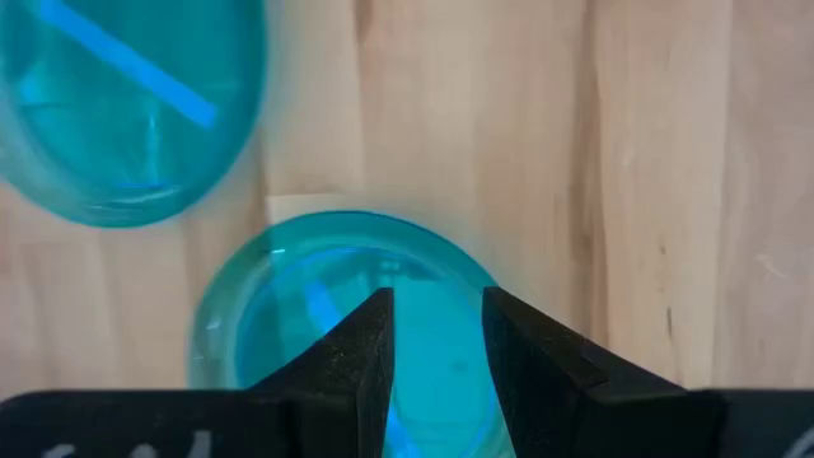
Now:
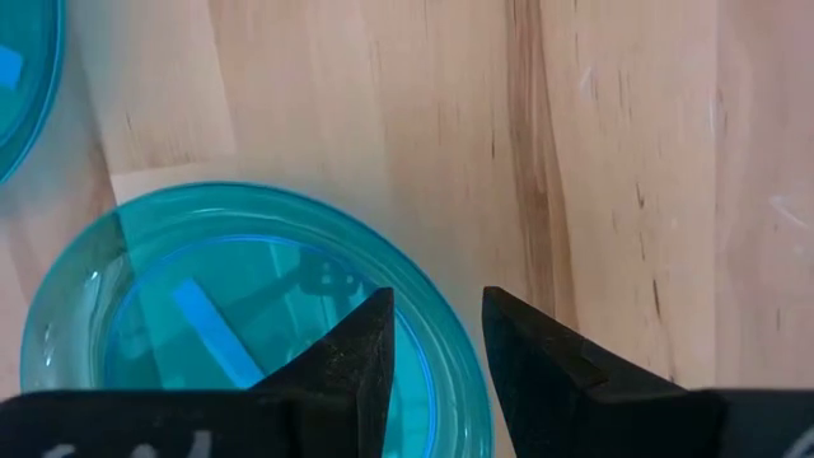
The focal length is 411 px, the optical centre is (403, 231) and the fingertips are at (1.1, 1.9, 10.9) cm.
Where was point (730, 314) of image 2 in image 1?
[725, 338]
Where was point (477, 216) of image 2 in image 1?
[540, 248]
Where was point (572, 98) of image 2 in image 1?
[618, 171]
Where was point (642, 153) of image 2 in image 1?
[666, 215]
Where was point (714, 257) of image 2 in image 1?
[715, 296]
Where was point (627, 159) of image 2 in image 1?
[654, 218]
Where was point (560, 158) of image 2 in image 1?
[604, 212]
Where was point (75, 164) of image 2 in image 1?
[242, 189]
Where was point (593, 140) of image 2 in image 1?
[630, 202]
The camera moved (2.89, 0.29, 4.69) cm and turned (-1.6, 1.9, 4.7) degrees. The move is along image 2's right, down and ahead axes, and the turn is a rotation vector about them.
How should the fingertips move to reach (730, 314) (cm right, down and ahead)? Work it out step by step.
In image 1: (725, 338)
Lens distortion: small
Corrected for the turn = (725, 338) rotated by (1.6, -1.9, -4.7) degrees = (709, 298)
Disparity in x = 709 − 730 = -21 px
Pixels from centre = 709 − 403 = 306 px
Depth = (focal length × move right − pixels from centre × move ahead) / disparity = (411 × 2.89 − 306 × 4.69) / (-21) = (1187.79 − 1435.14) / (-21) = -247.35 / (-21) = 11.8 cm
Right of the camera = (x − centre x) × depth / focal length = (730 − 403) × 11.8 / 411 = 9.4 cm
Down from the camera = (y − centre y) × depth / focal length = (314 − 231) × 11.8 / 411 = 2.4 cm
From the fingertips = (right, down, depth) − fingertips = (9.4, 2.4, 11.8) − (1.1, 1.9, 10.9) = (8.3, 0.5, 0.9) cm
Between the fingers? no
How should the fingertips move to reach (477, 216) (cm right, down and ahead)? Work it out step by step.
In image 1: (540, 248)
Lens distortion: small
Corrected for the turn = (540, 248) rotated by (1.6, -1.9, -4.7) degrees = (525, 226)
Disparity in x = 525 − 477 = 48 px
Pixels from centre = 525 − 403 = 122 px
Depth = (focal length × move right − pixels from centre × move ahead) / disparity = (411 × 2.89 − 122 × 4.69) / 48 = (1187.79 − 572.18) / 48 = 615.61 / 48 = 12.8 cm
Right of the camera = (x − centre x) × depth / focal length = (477 − 403) × 12.8 / 411 = 2.3 cm
Down from the camera = (y − centre y) × depth / focal length = (216 − 231) × 12.8 / 411 = -0.5 cm
From the fingertips = (right, down, depth) − fingertips = (2.3, -0.5, 12.8) − (1.1, 1.9, 10.9) = (1.2, -2.4, 1.9) cm
Between the fingers? no
